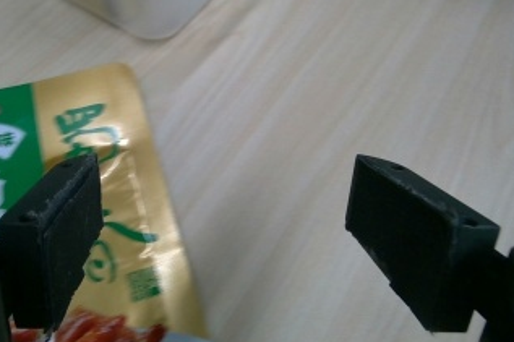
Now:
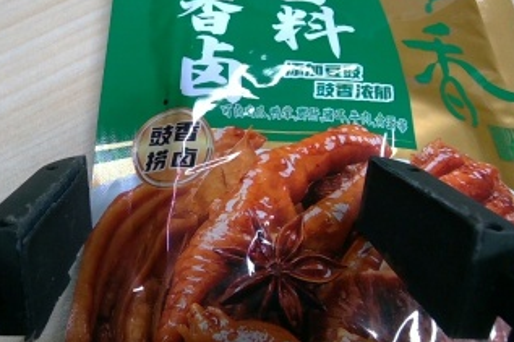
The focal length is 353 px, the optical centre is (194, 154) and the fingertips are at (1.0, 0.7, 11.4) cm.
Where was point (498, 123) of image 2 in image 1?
[137, 267]
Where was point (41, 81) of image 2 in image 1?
out of view
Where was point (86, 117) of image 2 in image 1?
out of view
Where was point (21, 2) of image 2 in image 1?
out of view
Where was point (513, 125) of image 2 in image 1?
[148, 264]
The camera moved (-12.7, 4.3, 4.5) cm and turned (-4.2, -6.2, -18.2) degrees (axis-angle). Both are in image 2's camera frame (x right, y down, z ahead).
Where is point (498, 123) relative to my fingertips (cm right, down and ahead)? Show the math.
Match in image 1: (137, 267)
Lens distortion: small
With the camera's turn undone = (137, 267) rotated by (4.2, 6.2, 18.2) degrees = (149, 221)
Disparity in x = 149 - 498 = -349 px
Pixels from centre = 149 - 194 = -45 px
Depth = (focal length * move right - pixels from centre * move ahead) / disparity = (353 * (-12.7) - (-45) * 4.5) / (-349) = (-4483.1 - (-202.5)) / (-349) = -4280.6 / (-349) = 12.3 cm
Right of the camera = (x - centre x) * depth / focal length = (498 - 194) * 12.3 / 353 = 10.6 cm
Down from the camera = (y - centre y) * depth / focal length = (123 - 154) * 12.3 / 353 = -1.1 cm
Offset = (right, down, depth) - fingertips = (10.6, -1.1, 12.3) - (1.0, 0.7, 11.4) = (9.6, -1.8, 0.9) cm
Would closing now pinch that exact spot? no
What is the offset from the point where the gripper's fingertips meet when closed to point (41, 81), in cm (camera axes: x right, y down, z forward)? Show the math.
Match in image 1: out of view, so can't triangulate
Depth by eye ≈ 12.8 cm
Right of the camera = (x - centre x) * depth / focal length = (41 - 194) * 12.8 / 353 = -5.5 cm
Down from the camera = (y - centre y) * depth / focal length = (81 - 154) * 12.8 / 353 = -2.6 cm
Offset = (right, down, depth) - fingertips = (-5.5, -2.6, 12.8) - (1.0, 0.7, 11.4) = (-6.5, -3.3, 1.4) cm
Would closing now pinch that exact spot? no
